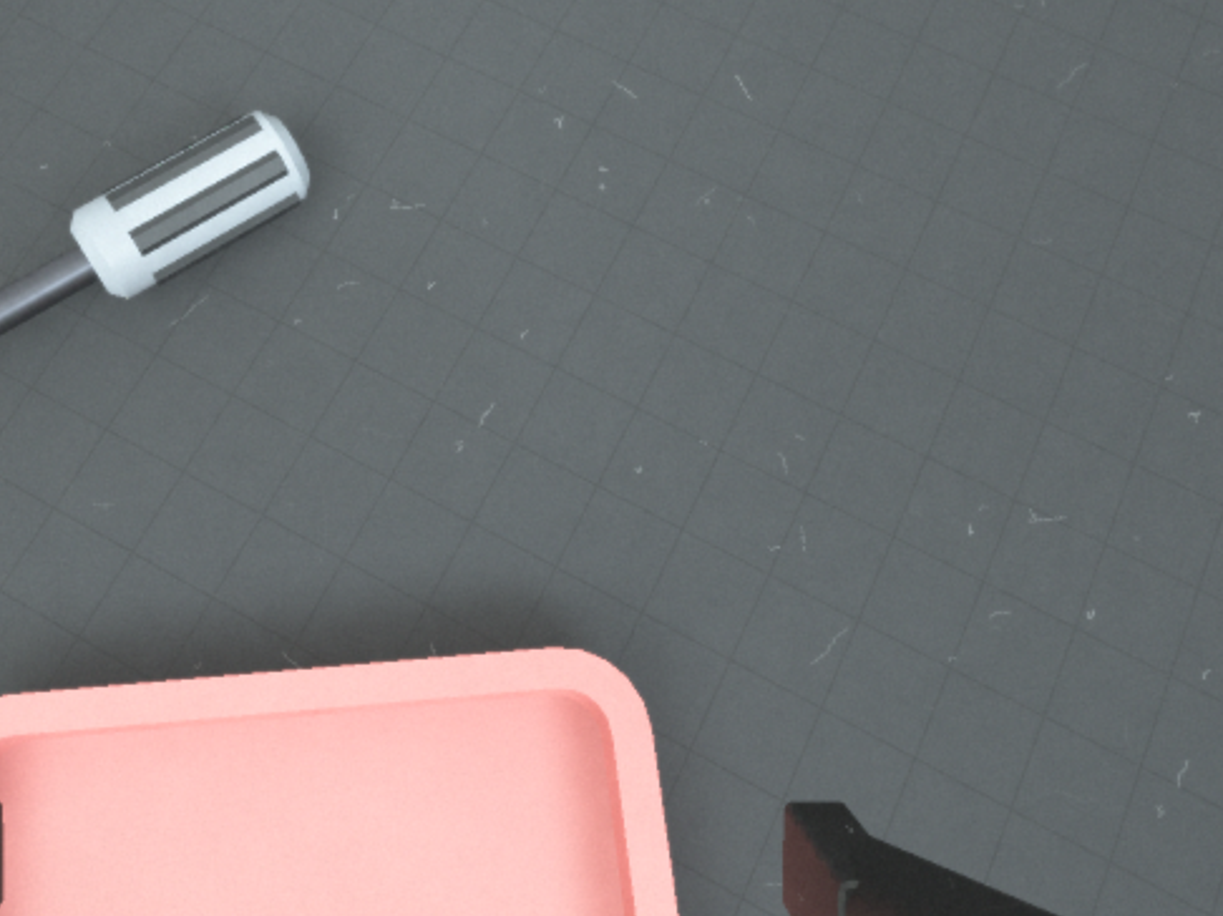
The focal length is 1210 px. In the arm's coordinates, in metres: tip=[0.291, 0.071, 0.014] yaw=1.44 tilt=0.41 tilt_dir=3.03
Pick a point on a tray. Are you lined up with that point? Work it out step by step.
Tray: at (325, 816)
Where the gripper would land: (409, 835)
Error right in the picture ≈ -0.017 m
Error up in the picture ≈ 0.003 m
Picture right, in the arm's axes = (cos(yaw), sin(yaw)) = (cos(1.44), sin(1.44)) = (0.130, 0.991)
Picture up, in the arm's axes = (-sin(yaw), cos(yaw)) = (-0.991, 0.130)
Move = error right × picture right + error up × picture up = -0.017 × (0.130, 0.991) + 0.003 × (-0.991, 0.130) = (-0.005, -0.016) m
Target = tip + move = (0.291, 0.071) + (-0.005, -0.016) = (0.286, 0.055) m
Length of the move = √((-0.005)² + (-0.016)²) = 0.017 m
Lined up (within 0.02 m)? 0.017 < 0.02, so yes
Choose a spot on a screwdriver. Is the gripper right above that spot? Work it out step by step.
Screwdriver: at (149, 227)
Where the gripper would land: (409, 835)
Error right in the picture ≈ -0.057 m
Error up in the picture ≈ 0.121 m
Picture right, in the arm's axes = (cos(yaw), sin(yaw)) = (cos(1.44), sin(1.44)) = (0.130, 0.991)
Picture up, in the arm's axes = (-sin(yaw), cos(yaw)) = (-0.991, 0.130)
Move = error right × picture right + error up × picture up = -0.057 × (0.130, 0.991) + 0.121 × (-0.991, 0.130) = (-0.127, -0.041) m
Target = tip + move = (0.291, 0.071) + (-0.127, -0.041) = (0.164, 0.030) m
Length of the move = √((-0.127)² + (-0.041)²) = 0.133 m
Lined up (within 0.02 m)? 0.133 ≥ 0.02, so no
